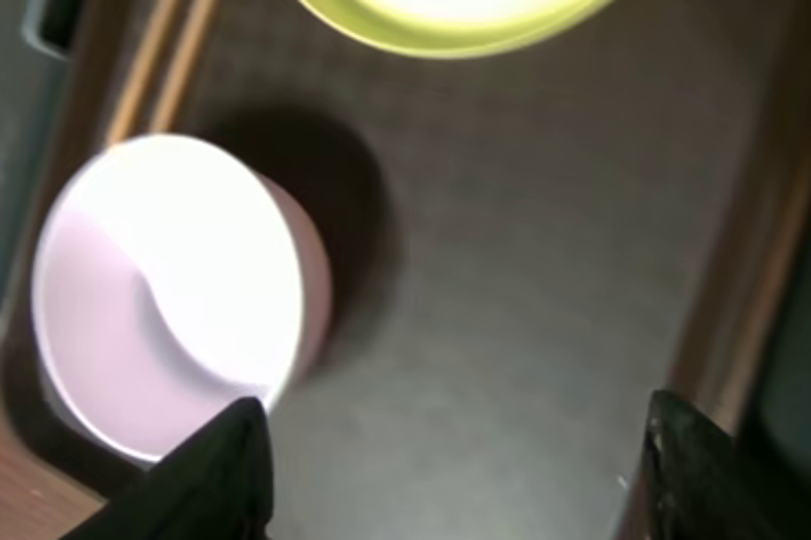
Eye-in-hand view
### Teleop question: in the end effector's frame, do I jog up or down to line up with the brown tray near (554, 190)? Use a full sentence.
For pointing at the brown tray near (554, 190), the required vertical shift in the tool frame is down.

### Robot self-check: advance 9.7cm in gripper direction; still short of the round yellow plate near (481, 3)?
Yes.

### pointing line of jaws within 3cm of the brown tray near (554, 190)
No.

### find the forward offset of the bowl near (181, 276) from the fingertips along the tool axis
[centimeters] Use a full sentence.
Projected onto the approach axis, the distance from the fingertips to the bowl near (181, 276) comes to 19.7cm.

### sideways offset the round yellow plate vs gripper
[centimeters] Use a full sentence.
Centering the tool tip on the round yellow plate calls for a sideways translation of 1.3cm right.

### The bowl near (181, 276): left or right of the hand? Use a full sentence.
The bowl near (181, 276) is positioned to the gripper's left.

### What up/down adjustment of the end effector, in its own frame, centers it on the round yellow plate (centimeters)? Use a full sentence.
For the arm to point straight at the round yellow plate, its up/down shift in the gripper's own frame is 2.4cm up.

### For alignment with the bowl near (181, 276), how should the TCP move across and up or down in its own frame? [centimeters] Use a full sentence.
To line the gripper up with the bowl near (181, 276) in its own frame, it should move 11.6cm left and 9.1cm down.

